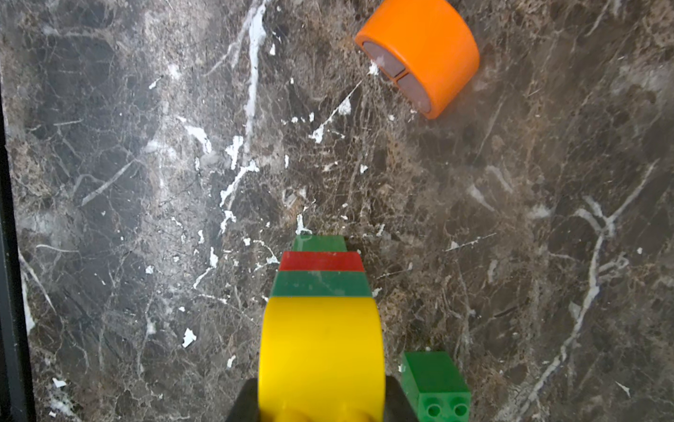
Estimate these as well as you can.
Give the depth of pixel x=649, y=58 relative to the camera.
7.9 inches from the camera.
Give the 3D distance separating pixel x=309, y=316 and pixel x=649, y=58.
It comes to 9.9 inches.
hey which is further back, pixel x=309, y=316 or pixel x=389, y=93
Pixel x=389, y=93 is the farther one.
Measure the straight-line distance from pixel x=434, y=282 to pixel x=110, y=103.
9.1 inches
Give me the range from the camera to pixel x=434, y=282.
Close to 8.7 inches.
